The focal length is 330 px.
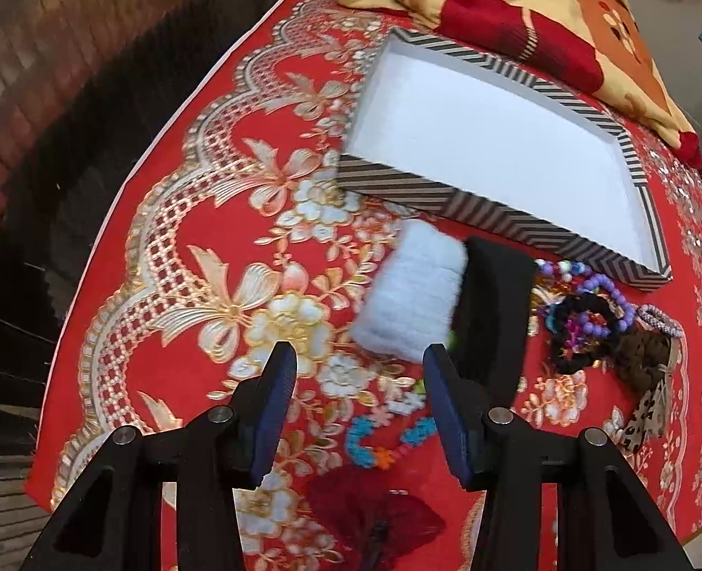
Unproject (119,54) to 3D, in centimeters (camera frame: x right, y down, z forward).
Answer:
(-26.3, -25.5, 23.9)

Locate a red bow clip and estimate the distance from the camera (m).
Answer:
(373, 543), 0.141 m

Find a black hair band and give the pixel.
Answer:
[498,309]

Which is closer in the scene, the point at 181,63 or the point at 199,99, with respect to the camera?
the point at 199,99

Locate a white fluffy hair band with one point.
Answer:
(411, 298)

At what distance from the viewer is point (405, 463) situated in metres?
0.177

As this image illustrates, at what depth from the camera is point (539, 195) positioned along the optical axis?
0.261m

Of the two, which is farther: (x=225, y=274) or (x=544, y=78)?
(x=544, y=78)

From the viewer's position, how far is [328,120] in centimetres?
26.5

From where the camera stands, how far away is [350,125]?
0.720 feet

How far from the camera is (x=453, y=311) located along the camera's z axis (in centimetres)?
19.5

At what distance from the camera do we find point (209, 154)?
240 mm

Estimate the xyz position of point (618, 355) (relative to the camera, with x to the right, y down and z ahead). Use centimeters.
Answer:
(21.3, 5.8, 20.0)

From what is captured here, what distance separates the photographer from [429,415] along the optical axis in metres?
0.187

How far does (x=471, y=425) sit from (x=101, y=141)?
0.421m

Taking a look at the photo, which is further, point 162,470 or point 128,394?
point 128,394

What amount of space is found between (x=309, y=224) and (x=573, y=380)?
228 millimetres

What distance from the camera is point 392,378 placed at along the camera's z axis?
19.5cm

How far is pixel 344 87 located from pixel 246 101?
9.5cm

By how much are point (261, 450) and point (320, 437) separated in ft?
0.373

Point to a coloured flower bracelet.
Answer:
(390,434)
